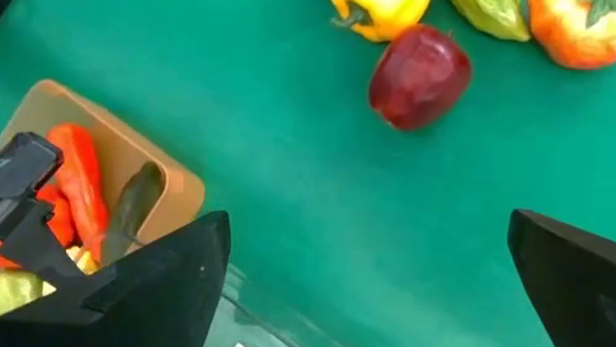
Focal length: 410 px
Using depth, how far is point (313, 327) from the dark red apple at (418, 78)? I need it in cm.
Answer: 21 cm
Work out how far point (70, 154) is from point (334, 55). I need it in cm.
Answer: 27 cm
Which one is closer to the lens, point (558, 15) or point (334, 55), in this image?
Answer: point (558, 15)
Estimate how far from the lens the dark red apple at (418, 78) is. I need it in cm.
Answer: 28 cm
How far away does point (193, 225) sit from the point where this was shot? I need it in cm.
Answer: 10 cm
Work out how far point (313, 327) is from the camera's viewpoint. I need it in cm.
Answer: 34 cm
